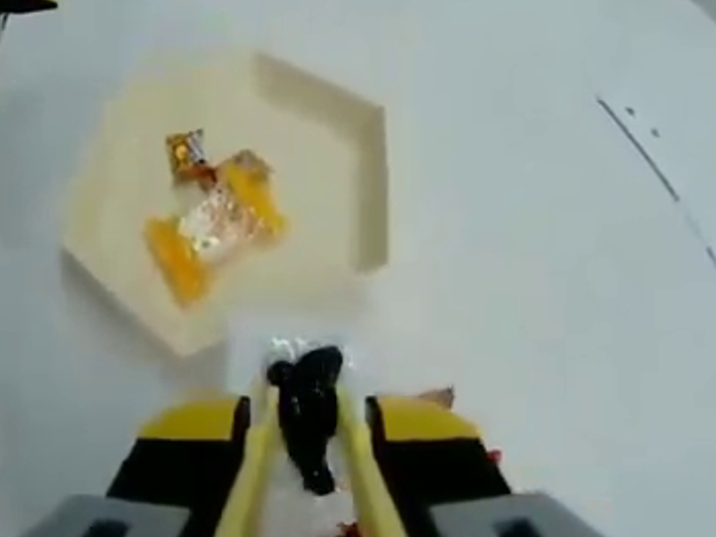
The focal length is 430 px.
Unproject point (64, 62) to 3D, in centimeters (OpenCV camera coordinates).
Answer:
(-28.6, -19.5, 31.5)

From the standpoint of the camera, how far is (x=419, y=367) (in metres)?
0.238

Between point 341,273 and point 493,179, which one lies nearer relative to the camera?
point 341,273

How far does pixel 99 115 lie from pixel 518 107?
1.164ft

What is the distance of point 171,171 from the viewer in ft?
0.877

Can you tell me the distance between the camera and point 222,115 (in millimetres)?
293

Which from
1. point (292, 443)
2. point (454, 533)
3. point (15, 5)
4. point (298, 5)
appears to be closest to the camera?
point (454, 533)

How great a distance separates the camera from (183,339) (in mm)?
208

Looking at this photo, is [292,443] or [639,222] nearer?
[292,443]

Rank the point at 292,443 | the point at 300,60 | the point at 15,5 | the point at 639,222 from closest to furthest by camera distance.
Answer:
the point at 292,443
the point at 15,5
the point at 639,222
the point at 300,60

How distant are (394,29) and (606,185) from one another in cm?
24.0

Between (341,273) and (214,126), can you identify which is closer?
(341,273)

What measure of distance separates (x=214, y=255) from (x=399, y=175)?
0.444 ft

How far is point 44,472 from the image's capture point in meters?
0.182

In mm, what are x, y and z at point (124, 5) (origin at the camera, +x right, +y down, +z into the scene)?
(-255, -287, 359)

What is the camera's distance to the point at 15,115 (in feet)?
0.929

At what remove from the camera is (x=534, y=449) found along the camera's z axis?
0.730 ft

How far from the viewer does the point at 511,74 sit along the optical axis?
355 millimetres

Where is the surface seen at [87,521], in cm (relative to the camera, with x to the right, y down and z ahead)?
(-4.2, 4.4, 5.2)

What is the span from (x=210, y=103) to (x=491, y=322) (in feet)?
0.820

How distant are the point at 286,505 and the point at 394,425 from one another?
0.143 m

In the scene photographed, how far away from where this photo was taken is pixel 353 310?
0.813ft

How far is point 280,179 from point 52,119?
21.8cm
